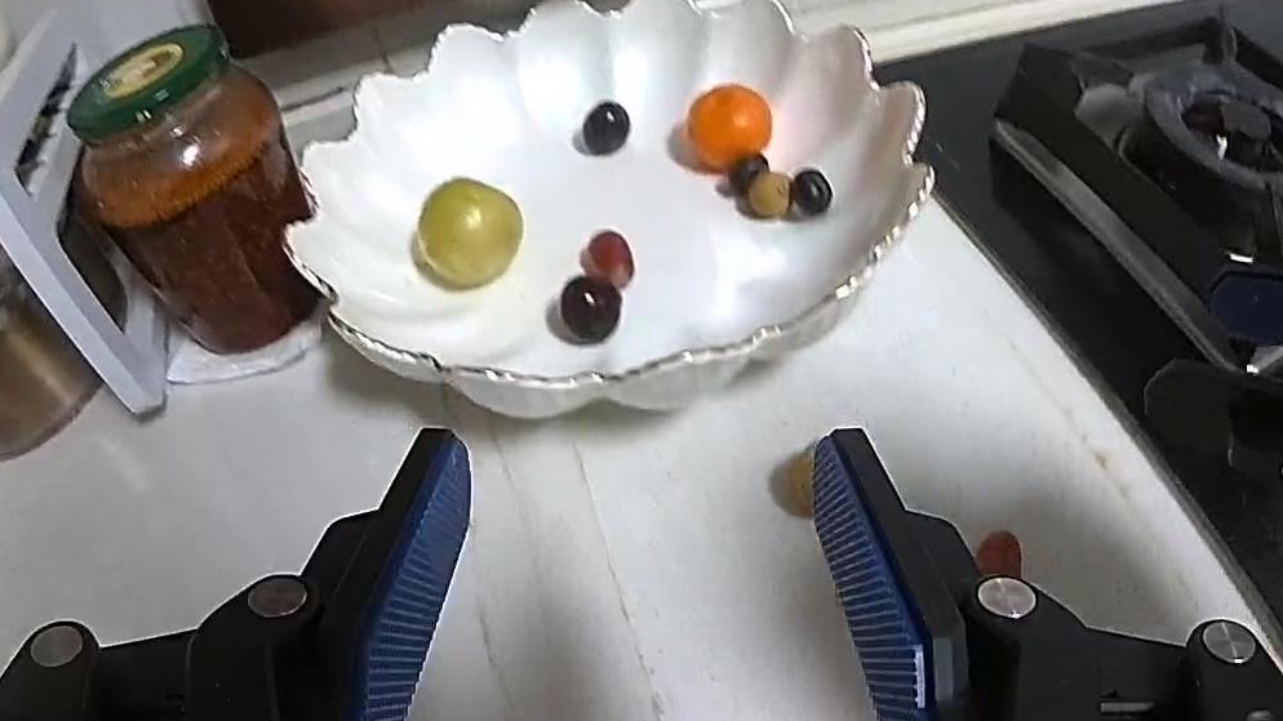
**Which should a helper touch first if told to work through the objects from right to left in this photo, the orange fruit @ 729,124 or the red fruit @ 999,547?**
the red fruit

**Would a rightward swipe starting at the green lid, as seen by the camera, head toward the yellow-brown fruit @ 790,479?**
yes

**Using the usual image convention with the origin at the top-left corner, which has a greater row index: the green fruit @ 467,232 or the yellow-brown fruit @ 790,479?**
the yellow-brown fruit

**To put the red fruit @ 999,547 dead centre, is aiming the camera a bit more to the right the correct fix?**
yes

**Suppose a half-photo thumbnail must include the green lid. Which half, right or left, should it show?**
left

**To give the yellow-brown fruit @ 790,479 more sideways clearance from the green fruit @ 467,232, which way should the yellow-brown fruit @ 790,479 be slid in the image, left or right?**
right

